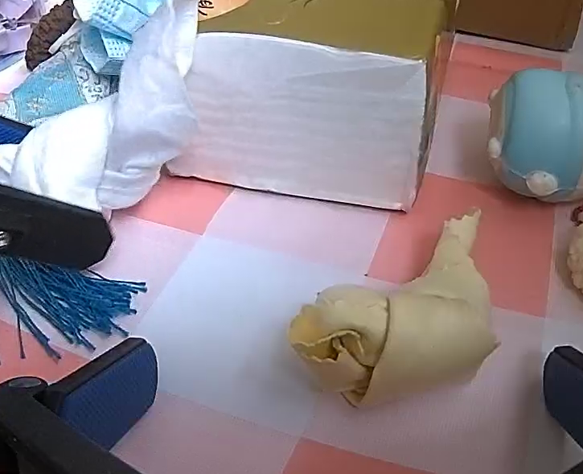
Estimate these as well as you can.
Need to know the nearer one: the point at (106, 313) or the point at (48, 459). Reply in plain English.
It's the point at (48, 459).
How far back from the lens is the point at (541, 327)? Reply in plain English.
Roughly 159 mm.
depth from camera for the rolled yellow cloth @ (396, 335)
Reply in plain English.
Somewhere near 129 mm.
